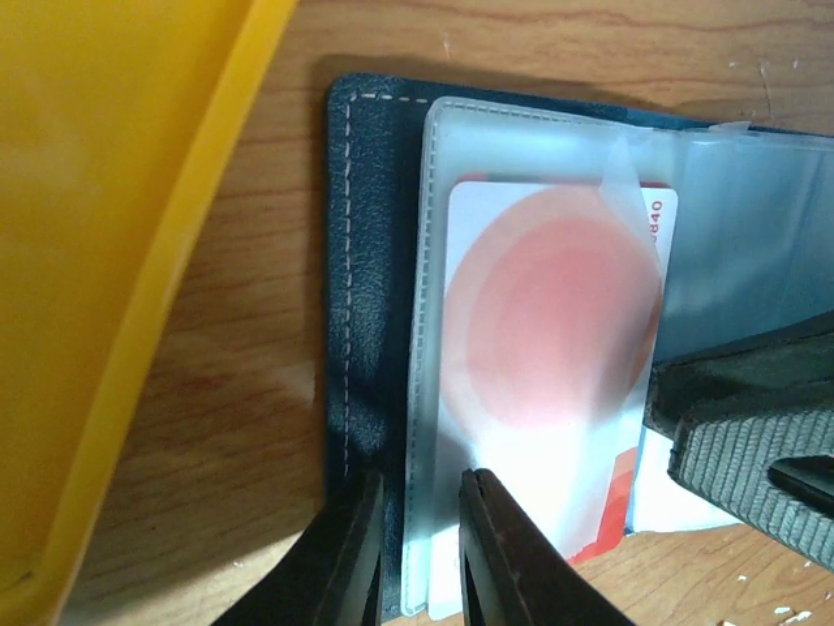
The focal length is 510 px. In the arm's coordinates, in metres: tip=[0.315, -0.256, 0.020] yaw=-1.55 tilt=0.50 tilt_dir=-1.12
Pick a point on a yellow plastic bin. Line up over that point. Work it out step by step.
Yellow plastic bin: at (125, 97)
Spot straight below the gripper: (419, 501)
Gap right in the picture ≈ -0.041 m
Gap up in the picture ≈ 0.069 m
Picture right, in the arm's axes = (cos(yaw), sin(yaw)) = (cos(-1.55), sin(-1.55)) = (0.021, -1.000)
Picture up, in the arm's axes = (-sin(yaw), cos(yaw)) = (1.000, 0.021)
Move = gap right × picture right + gap up × picture up = -0.041 × (0.021, -1.000) + 0.069 × (1.000, 0.021) = (0.068, 0.042) m
New position = tip + move = (0.315, -0.256) + (0.068, 0.042) = (0.383, -0.214) m
Length of the move = √(0.068² + 0.042²) = 0.080 m
Lined up before moving (within 0.02 m)? 0.080 ≥ 0.02, so no
